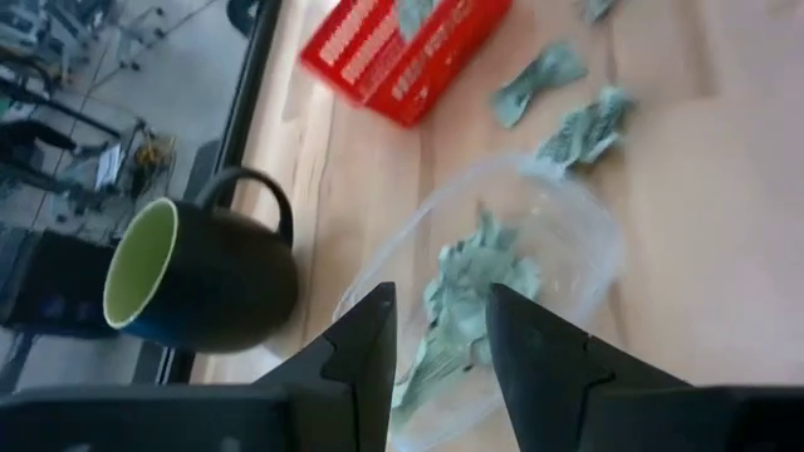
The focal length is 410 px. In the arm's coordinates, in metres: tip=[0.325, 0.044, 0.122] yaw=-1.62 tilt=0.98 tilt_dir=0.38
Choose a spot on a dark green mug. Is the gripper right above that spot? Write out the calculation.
Dark green mug: pixel (202, 288)
Where the gripper would land: (556, 370)
Offset right in the picture ≈ -0.180 m
Offset up in the picture ≈ 0.052 m
Picture right, in the arm's axes = (cos(yaw), sin(yaw)) = (cos(-1.62), sin(-1.62)) = (-0.049, -0.999)
Picture up, in the arm's axes = (-sin(yaw), cos(yaw)) = (0.999, -0.049)
Move = offset right × picture right + offset up × picture up = -0.180 × (-0.049, -0.999) + 0.052 × (0.999, -0.049) = (0.061, 0.177) m
New position = tip + move = (0.325, 0.044) + (0.061, 0.177) = (0.386, 0.221) m
Length of the move = √(0.061² + 0.177²) = 0.187 m
Lined up (within 0.02 m)? 0.187 ≥ 0.02, so no
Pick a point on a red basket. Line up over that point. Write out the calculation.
Red basket: pixel (392, 74)
Where the gripper would land: (556, 370)
Offset right in the picture ≈ -0.056 m
Offset up in the picture ≈ 0.179 m
Picture right, in the arm's axes = (cos(yaw), sin(yaw)) = (cos(-1.62), sin(-1.62)) = (-0.049, -0.999)
Picture up, in the arm's axes = (-sin(yaw), cos(yaw)) = (0.999, -0.049)
Move = offset right × picture right + offset up × picture up = -0.056 × (-0.049, -0.999) + 0.179 × (0.999, -0.049) = (0.182, 0.047) m
New position = tip + move = (0.325, 0.044) + (0.182, 0.047) = (0.507, 0.091) m
Length of the move = √(0.182² + 0.047²) = 0.188 m
Lined up before moving (within 0.02 m)? 0.188 ≥ 0.02, so no
